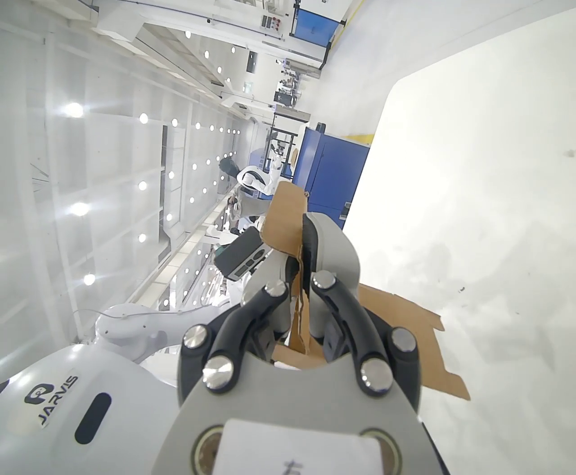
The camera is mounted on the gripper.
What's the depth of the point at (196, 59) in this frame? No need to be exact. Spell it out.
seventeen feet

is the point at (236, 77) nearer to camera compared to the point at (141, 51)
no

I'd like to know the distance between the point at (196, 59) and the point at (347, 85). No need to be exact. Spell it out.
fourteen feet

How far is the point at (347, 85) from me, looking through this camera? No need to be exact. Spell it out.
eleven feet

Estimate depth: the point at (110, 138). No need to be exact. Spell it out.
twelve feet

